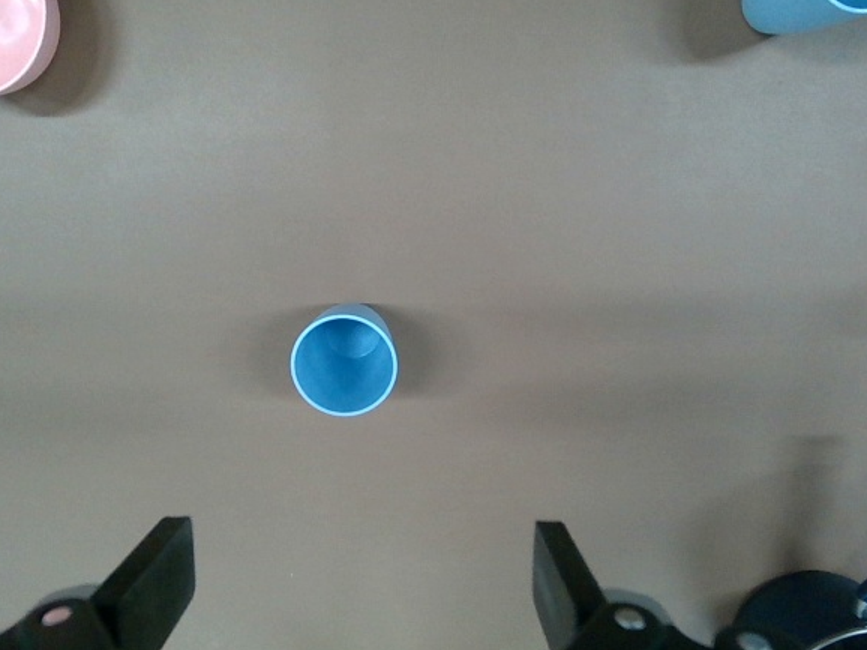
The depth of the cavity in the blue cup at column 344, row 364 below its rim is 9.2 cm.
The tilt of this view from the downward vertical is 14 deg.
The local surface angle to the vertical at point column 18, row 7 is 85 deg.
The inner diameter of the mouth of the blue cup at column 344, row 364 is 7.3 cm.
